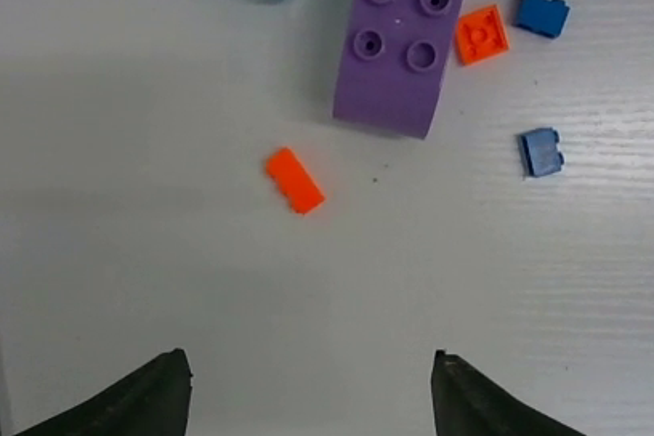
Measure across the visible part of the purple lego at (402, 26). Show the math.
True size ≈ 3.0 cm
Opposite edges: (351, 15), (451, 38)
Size in the image = √((451 - 351)² + (38 - 15)²) = 103 px
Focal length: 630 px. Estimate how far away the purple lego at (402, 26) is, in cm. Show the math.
Distance = focal length · true size / size in the image = 630 · 3.0 / 103 = 18.3 cm
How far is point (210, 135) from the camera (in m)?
0.234
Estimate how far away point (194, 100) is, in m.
0.231
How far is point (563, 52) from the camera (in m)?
0.219
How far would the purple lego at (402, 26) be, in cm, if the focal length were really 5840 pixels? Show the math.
Distance = focal length · true size / size in the image = 5840 · 3.0 / 103 = 170.1 cm
